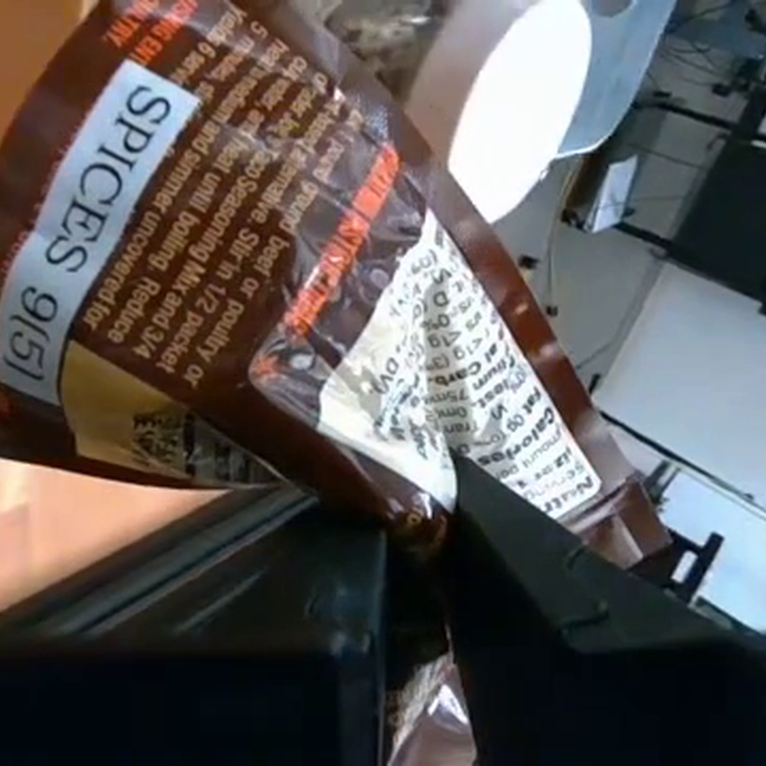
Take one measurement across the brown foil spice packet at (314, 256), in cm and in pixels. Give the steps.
Physical size ≈ 4.8 cm
Opposite edges: (268, 468), (357, 67)
Apparent size = sqrt((357 - 268)^2 + (468 - 67)^2) = 411 px
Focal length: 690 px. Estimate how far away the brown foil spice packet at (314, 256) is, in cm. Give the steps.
Distance = focal length * physical size / apparent size = 690 * 4.8 / 411 = 8.1 cm
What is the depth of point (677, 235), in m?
3.190
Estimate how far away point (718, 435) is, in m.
4.032
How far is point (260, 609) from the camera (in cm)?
6.1
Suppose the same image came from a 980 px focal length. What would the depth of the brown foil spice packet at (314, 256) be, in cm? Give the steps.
Distance = focal length * physical size / apparent size = 980 * 4.8 / 411 = 11.4 cm
